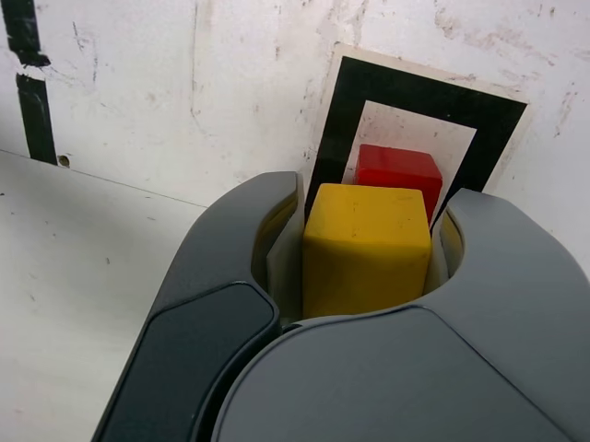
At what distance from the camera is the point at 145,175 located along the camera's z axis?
0.237 meters

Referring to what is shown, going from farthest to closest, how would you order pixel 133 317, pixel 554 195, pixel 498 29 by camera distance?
pixel 133 317, pixel 554 195, pixel 498 29

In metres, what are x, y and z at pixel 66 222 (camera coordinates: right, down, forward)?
(-0.168, 0.001, 0.266)

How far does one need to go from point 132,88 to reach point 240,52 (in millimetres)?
70

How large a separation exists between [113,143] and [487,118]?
221 mm

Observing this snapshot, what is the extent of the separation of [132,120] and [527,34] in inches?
8.57

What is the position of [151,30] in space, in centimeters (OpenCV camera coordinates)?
(-7.7, -10.4, 19.4)

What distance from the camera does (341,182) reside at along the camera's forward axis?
219 mm

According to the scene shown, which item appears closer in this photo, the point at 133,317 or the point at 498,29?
the point at 498,29

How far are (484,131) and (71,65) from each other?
238 mm

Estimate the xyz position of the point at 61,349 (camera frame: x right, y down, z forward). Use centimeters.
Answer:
(-22.1, 12.3, 34.1)

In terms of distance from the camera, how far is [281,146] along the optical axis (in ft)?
0.700

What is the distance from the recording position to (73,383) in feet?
1.197

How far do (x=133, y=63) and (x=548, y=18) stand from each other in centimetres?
21.3

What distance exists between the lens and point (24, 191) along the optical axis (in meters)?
0.260

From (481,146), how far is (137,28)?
7.83 inches

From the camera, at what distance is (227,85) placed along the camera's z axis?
201mm

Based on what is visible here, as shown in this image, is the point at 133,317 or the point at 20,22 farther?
the point at 133,317

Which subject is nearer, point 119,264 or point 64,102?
point 64,102

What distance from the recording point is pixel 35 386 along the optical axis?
1.243 feet

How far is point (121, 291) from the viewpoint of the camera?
0.291 meters

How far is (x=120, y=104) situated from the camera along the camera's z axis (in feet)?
0.711

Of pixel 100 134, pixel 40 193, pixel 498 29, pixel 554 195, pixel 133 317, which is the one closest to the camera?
pixel 498 29
